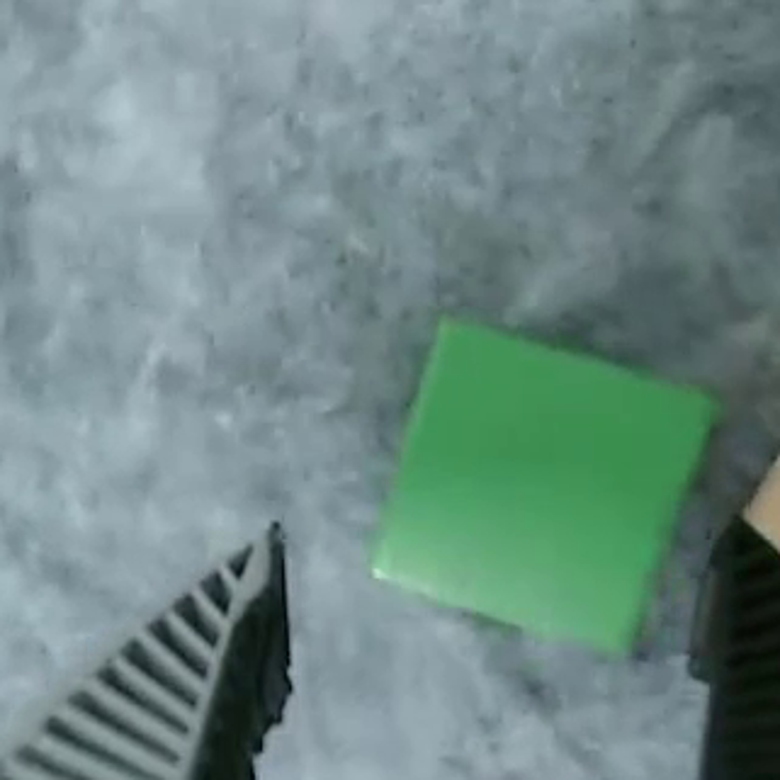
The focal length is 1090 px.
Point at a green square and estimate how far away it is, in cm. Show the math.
Position in the image: (543, 484)
Edge pixels: (401, 447), (673, 529)
Apparent size = √((673 - 401)² + (529 - 447)²) = 284 px
True size ≈ 3.5 cm
Distance = focal length · true size / apparent size = 1090 · 3.5 / 284 = 13.4 cm
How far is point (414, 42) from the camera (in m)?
0.138
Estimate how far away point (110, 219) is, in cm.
14.5
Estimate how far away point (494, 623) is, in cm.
15.1
